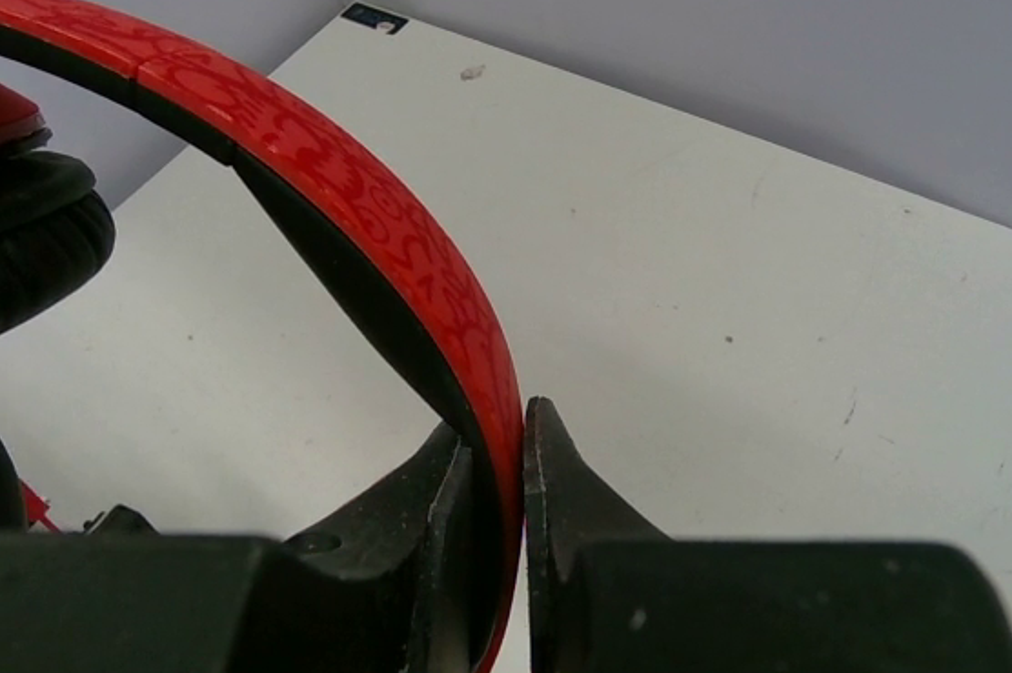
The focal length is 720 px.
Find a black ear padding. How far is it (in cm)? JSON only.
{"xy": [35, 226], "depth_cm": 11.4}
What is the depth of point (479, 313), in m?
0.110
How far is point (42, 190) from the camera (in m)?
0.114
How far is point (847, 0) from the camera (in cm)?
55.5
